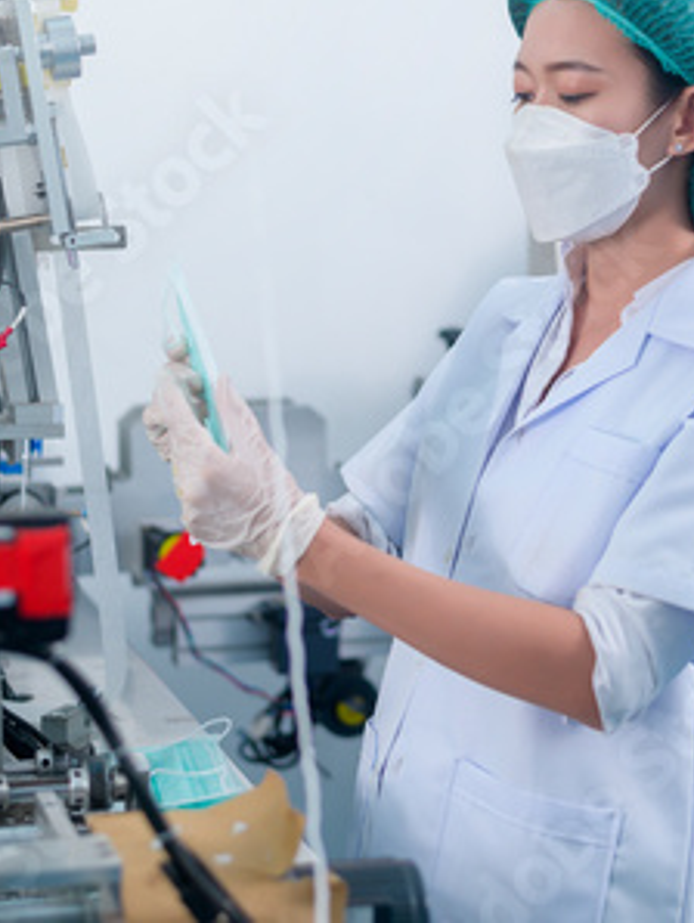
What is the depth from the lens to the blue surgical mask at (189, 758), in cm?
140.7
